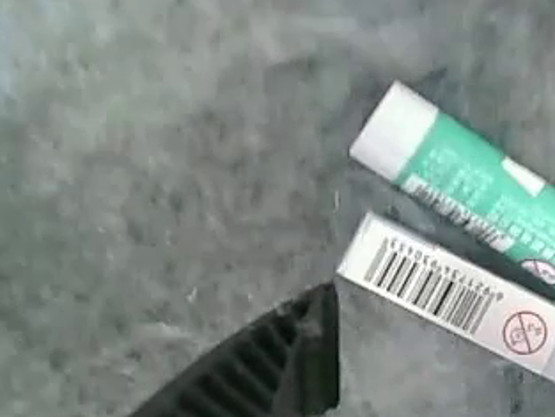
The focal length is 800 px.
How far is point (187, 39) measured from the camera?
0.622ft

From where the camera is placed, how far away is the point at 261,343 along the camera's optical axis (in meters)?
0.120

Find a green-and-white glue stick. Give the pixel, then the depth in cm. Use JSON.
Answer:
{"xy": [515, 212], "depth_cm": 16.9}

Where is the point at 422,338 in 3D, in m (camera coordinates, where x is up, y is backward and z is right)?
(-0.031, -0.188, 0.034)

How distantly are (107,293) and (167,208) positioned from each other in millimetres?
24

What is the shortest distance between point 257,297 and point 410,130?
0.177 feet

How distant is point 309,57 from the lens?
7.37 inches

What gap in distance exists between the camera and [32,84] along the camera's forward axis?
193 mm

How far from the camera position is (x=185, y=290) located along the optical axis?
0.632 ft

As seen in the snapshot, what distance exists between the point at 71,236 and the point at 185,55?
0.161 ft

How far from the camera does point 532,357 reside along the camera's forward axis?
17.2cm

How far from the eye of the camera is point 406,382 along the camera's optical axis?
0.189 meters

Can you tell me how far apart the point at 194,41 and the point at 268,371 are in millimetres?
98

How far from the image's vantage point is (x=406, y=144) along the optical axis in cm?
17.1

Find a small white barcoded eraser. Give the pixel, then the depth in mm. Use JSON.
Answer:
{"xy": [465, 297], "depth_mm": 173}

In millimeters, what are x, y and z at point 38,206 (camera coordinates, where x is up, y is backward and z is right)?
(1, -194, -54)
